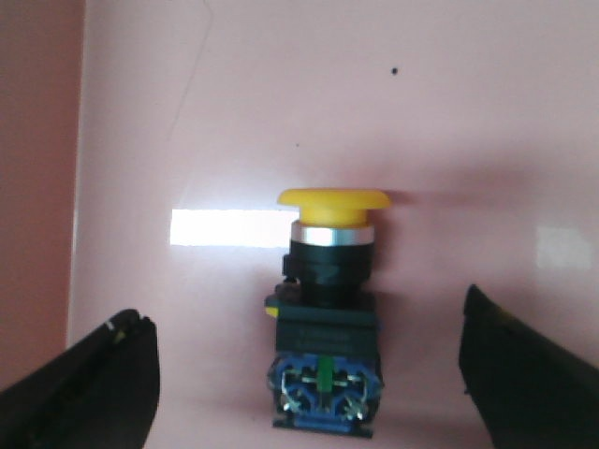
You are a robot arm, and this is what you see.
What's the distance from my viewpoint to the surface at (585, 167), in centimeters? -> 16.8 centimeters or so.
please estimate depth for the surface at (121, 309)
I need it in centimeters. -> Somewhere near 18.9 centimeters.
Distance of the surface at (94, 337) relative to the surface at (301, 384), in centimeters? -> Just about 7.5 centimeters.
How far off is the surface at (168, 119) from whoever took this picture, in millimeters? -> It's 188 millimeters away.
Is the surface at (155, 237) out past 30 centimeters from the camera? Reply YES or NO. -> NO
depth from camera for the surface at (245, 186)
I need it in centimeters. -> Roughly 18.3 centimeters.
